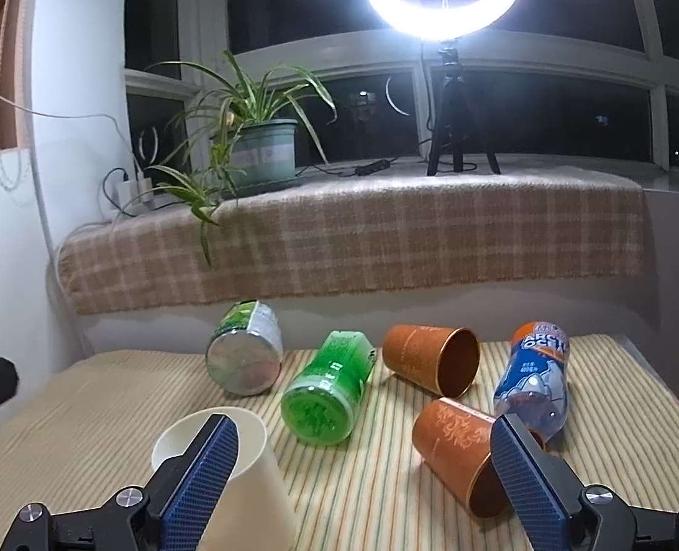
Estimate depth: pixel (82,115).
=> Roughly 62.4 cm
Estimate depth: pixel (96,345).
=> Roughly 60.8 cm
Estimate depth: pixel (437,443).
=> Roughly 24.3 cm
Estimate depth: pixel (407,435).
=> Roughly 31.8 cm
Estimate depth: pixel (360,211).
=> Roughly 46.7 cm
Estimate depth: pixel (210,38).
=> Roughly 109.3 cm
